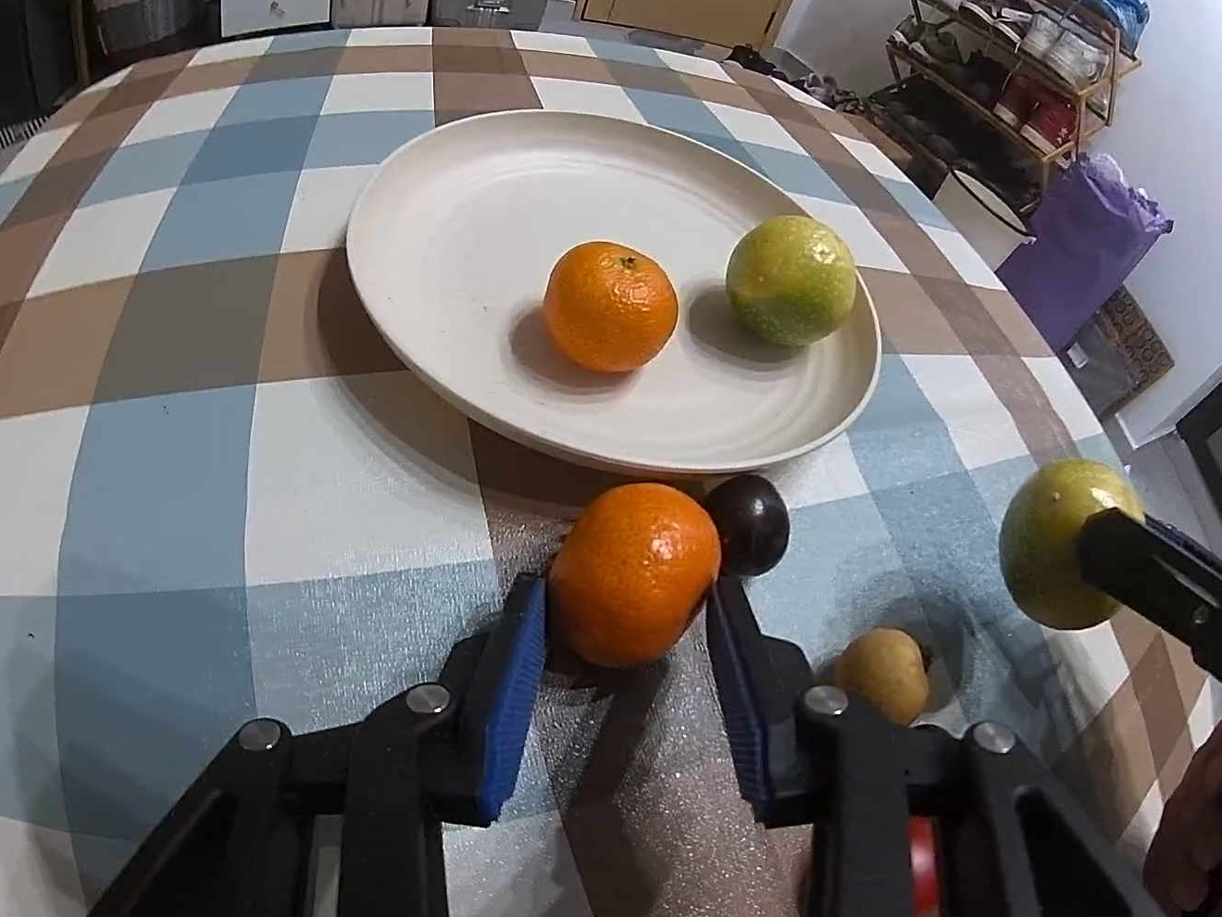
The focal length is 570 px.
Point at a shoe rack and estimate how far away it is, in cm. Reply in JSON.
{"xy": [1014, 77], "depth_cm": 98.7}
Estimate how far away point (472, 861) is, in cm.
9.8
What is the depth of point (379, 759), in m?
0.065
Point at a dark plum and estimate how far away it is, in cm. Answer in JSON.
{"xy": [747, 523], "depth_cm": 14.2}
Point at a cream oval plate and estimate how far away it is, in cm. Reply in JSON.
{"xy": [458, 234], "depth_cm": 19.7}
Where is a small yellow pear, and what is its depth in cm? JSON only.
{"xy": [884, 674], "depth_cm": 12.7}
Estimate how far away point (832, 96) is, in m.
1.618
